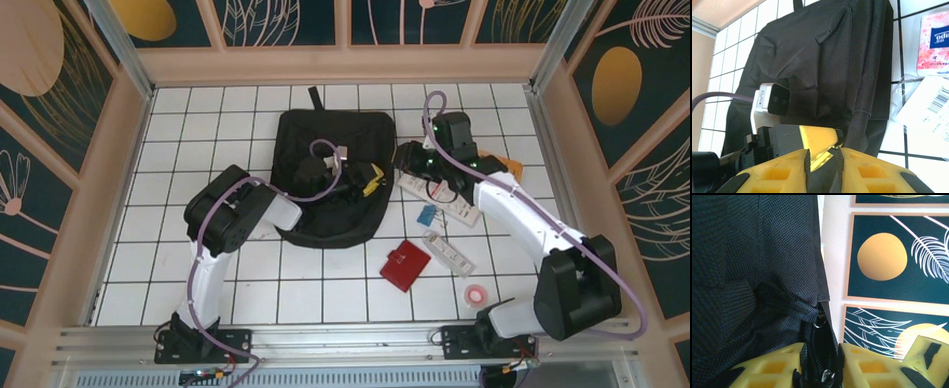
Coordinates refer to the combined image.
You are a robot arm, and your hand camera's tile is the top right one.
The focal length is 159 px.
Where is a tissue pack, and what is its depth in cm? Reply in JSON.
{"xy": [934, 44], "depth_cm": 18.2}
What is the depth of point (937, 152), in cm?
19.1
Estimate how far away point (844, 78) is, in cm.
23.5
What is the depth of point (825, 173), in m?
0.216
